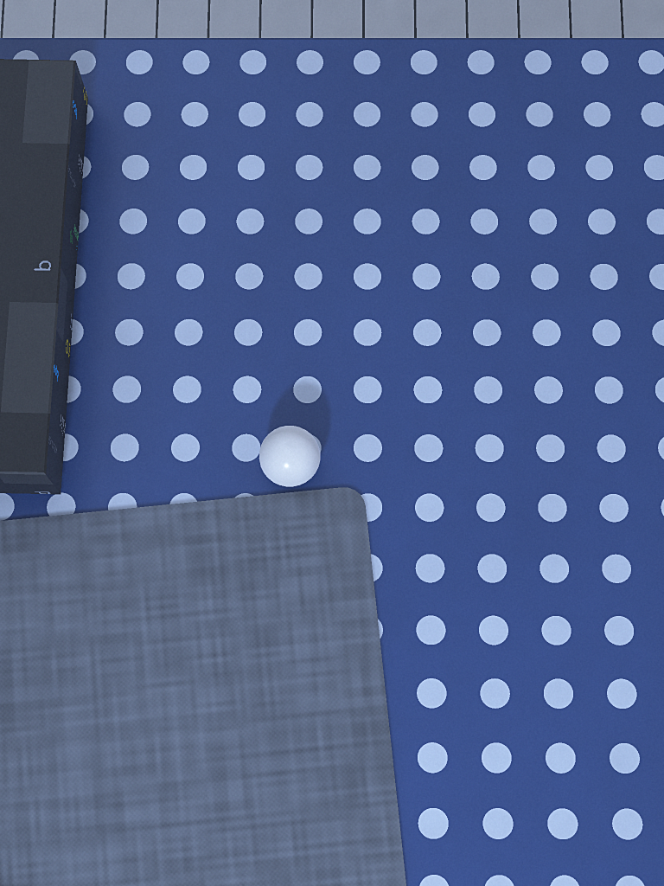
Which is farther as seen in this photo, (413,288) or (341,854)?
(413,288)

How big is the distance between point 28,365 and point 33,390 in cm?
1.1

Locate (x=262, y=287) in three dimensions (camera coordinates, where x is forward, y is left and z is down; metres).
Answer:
(0.689, 0.030, -0.067)

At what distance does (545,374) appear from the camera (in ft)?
2.227

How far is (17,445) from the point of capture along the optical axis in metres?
0.635

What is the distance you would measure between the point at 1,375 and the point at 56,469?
0.147 feet

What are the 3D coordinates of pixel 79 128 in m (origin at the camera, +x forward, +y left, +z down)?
(0.691, 0.109, -0.135)

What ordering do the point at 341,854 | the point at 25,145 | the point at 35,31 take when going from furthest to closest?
the point at 35,31 > the point at 25,145 > the point at 341,854

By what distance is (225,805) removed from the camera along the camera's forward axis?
63.2 cm

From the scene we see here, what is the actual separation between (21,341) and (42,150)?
0.083m

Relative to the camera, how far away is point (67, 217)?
0.666 meters

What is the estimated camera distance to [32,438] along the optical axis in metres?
0.636

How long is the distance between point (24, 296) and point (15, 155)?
6.3 cm

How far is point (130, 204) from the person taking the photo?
2.296ft

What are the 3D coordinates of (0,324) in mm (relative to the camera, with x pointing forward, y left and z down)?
(648, 134, -48)

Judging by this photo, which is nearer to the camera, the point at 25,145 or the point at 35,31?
the point at 25,145

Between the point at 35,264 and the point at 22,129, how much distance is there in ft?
0.199

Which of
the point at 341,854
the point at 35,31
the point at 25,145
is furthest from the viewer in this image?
the point at 35,31

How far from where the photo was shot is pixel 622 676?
2.119ft

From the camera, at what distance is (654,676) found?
64.6 cm

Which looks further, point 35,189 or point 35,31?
point 35,31

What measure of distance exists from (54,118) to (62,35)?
32.13 inches

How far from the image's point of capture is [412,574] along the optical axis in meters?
0.657
